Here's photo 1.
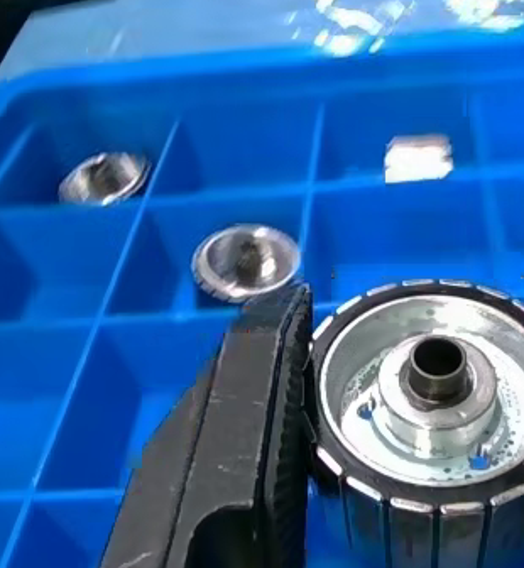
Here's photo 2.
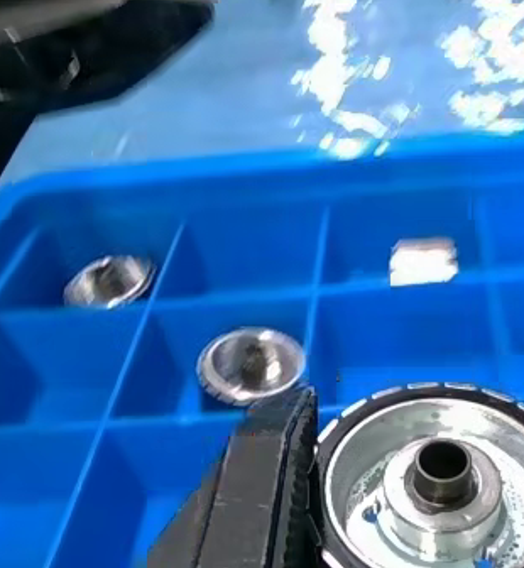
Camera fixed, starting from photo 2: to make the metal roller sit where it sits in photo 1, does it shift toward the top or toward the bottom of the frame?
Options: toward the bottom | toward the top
toward the top
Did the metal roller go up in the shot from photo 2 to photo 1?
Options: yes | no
yes
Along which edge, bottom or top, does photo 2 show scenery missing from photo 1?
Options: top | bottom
top
